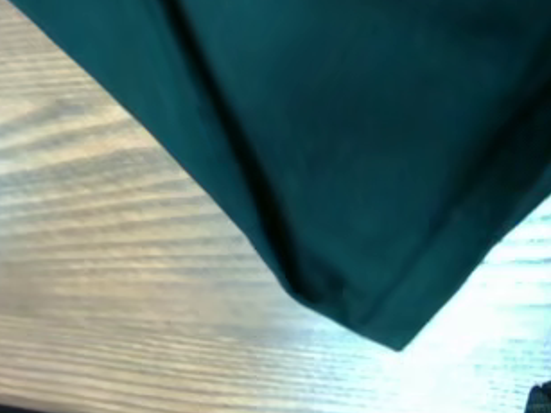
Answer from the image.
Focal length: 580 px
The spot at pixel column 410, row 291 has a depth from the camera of 22 cm.
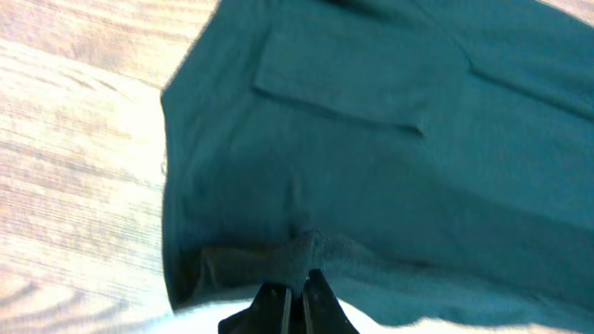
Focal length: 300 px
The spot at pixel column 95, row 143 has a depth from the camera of 22 cm.
